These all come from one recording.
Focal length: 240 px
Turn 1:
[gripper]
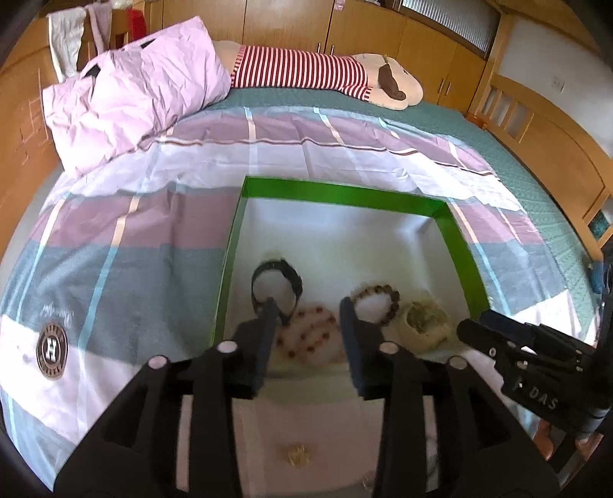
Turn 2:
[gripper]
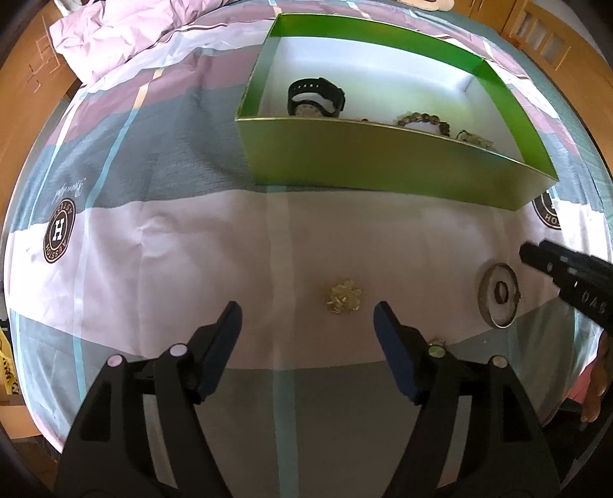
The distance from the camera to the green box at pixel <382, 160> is 139 mm.
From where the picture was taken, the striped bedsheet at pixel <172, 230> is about 161 mm away.
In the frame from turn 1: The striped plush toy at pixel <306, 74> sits 703 mm from the camera.
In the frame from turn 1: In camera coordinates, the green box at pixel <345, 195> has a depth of 280 mm.
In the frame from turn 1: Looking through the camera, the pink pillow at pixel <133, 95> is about 327 mm away.
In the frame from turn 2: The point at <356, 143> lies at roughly 125 mm from the camera.
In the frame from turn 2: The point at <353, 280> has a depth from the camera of 156 mm.
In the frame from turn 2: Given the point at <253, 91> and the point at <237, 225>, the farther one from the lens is the point at <237, 225>.
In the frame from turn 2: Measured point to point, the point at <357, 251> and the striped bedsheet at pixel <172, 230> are 140 mm apart.
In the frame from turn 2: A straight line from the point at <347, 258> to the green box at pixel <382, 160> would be 70 mm long.
